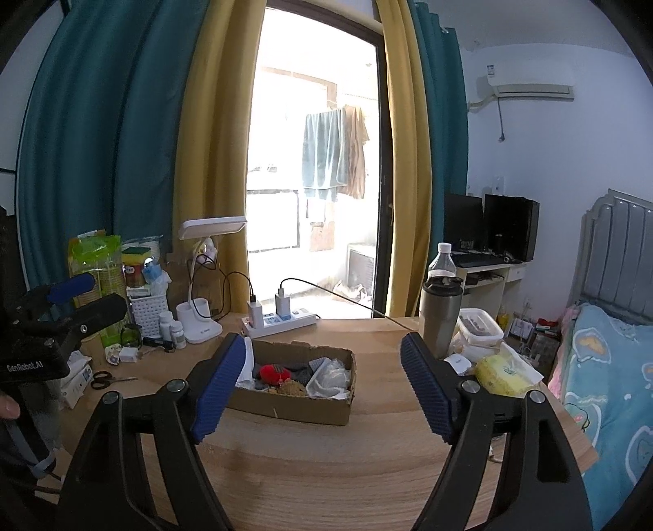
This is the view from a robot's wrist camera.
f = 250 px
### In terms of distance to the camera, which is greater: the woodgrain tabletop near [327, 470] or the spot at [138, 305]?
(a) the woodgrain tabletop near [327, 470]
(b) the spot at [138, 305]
(b)

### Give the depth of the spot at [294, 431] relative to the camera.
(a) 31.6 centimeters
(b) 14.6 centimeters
(a)

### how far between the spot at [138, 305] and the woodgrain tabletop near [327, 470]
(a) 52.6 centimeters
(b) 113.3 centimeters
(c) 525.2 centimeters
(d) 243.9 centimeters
(a)

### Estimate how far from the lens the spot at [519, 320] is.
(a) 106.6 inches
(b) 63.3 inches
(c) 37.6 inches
(b)

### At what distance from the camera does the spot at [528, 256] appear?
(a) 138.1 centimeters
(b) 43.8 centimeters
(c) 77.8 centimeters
(a)

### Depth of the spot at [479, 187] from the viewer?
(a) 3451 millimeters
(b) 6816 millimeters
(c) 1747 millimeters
(c)

